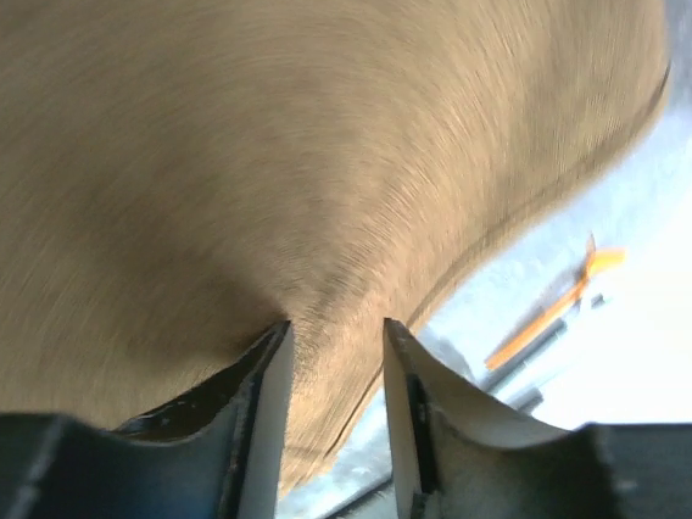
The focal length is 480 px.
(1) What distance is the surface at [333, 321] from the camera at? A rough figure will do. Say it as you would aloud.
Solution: One hundred sixty-three millimetres
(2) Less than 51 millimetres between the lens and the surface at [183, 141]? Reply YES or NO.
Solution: NO
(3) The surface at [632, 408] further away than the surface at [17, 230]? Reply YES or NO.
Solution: YES
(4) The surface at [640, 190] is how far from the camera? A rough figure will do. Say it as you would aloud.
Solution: Four hundred seven millimetres
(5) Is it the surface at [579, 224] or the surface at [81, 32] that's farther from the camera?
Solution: The surface at [579, 224]
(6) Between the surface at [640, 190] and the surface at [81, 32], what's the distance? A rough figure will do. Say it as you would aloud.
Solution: Four hundred forty-three millimetres
